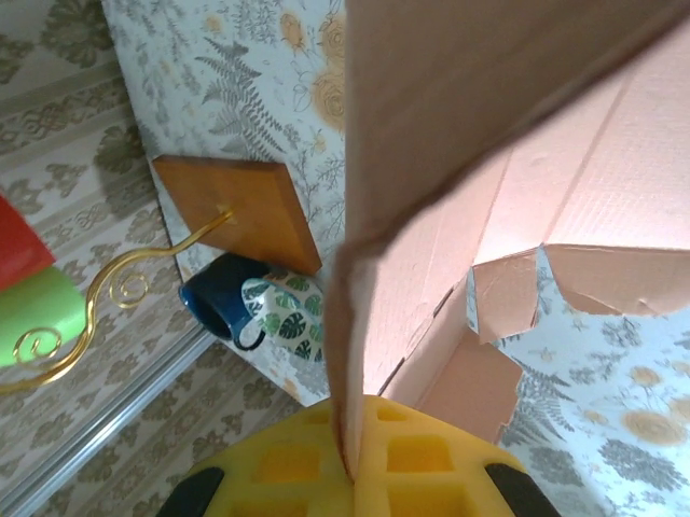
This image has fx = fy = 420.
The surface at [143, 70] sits 418mm from the camera.
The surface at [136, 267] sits 653mm from the camera.
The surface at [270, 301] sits 500mm from the camera.
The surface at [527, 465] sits 456mm from the camera.
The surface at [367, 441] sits 70mm from the camera.
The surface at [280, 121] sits 347mm from the camera.
